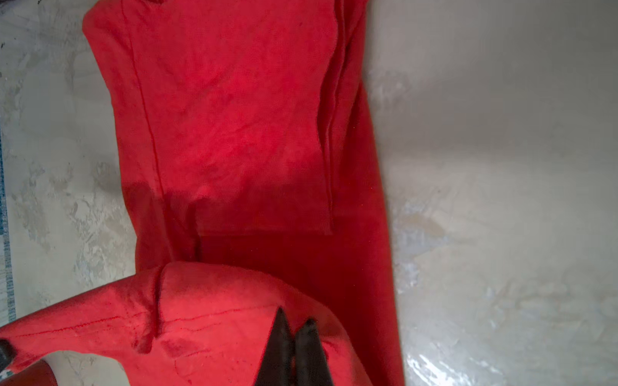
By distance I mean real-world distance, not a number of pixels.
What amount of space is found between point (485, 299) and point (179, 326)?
175 millimetres

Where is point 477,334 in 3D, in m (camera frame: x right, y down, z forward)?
(0.093, 0.073, 0.154)

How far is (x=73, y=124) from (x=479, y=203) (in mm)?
431

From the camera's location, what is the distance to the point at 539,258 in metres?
0.139

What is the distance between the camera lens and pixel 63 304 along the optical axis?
6.55 inches

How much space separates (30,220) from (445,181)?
570 mm

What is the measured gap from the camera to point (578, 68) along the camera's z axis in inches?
4.95

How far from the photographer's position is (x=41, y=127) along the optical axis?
13.28 inches

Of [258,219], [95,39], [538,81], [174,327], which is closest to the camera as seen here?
[538,81]

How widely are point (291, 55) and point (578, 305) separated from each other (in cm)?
19.9

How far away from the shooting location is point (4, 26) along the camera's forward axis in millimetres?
363

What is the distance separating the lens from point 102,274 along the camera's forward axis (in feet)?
0.998

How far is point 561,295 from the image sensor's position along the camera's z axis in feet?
0.453

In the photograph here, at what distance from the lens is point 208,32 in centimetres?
19.1

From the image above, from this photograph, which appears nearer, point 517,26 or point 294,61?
point 517,26

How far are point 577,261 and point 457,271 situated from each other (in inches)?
1.97

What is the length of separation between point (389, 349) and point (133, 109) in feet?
0.929

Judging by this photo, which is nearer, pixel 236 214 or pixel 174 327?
pixel 174 327

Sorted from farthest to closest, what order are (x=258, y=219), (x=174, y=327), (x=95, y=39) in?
(x=95, y=39) > (x=258, y=219) > (x=174, y=327)

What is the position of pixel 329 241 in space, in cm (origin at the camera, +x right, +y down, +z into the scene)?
(1.3, 3.0, 17.3)

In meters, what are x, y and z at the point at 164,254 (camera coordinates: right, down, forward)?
(-0.134, 0.053, 0.231)

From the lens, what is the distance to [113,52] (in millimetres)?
223

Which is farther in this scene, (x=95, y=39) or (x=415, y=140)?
(x=95, y=39)
